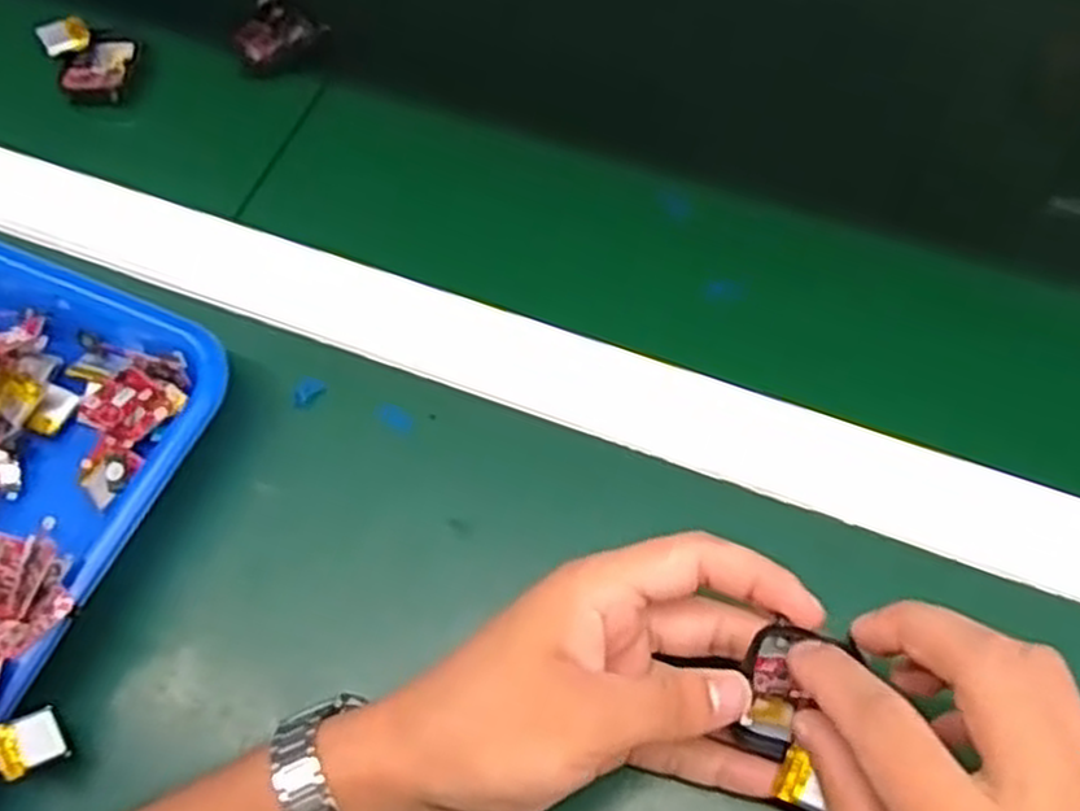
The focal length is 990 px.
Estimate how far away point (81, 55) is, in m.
0.486
